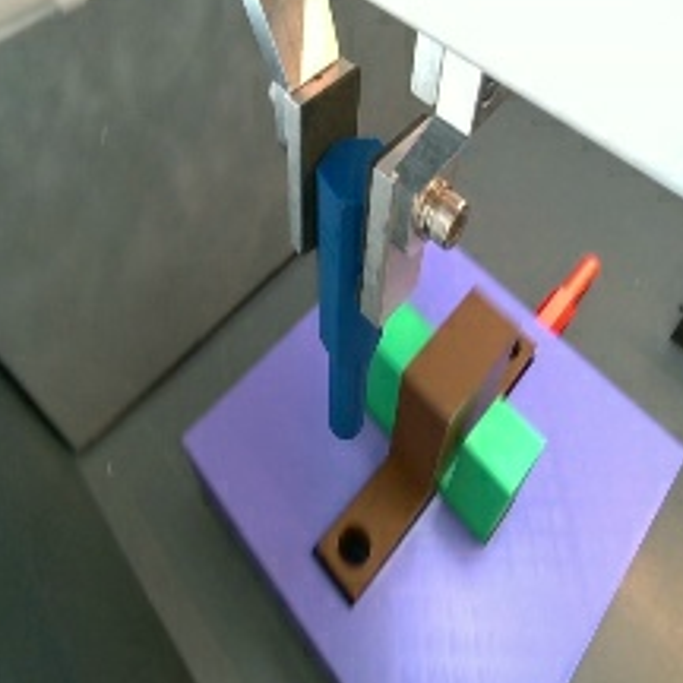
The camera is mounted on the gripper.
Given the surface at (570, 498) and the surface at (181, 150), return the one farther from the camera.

surface at (181, 150)

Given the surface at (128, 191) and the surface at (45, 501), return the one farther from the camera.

surface at (128, 191)

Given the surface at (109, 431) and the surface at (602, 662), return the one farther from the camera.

surface at (109, 431)

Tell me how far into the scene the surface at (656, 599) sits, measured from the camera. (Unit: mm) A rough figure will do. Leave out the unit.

330

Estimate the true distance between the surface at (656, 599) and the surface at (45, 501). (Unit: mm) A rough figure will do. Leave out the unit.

392

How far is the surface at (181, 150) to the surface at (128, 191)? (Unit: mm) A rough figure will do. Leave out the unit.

50

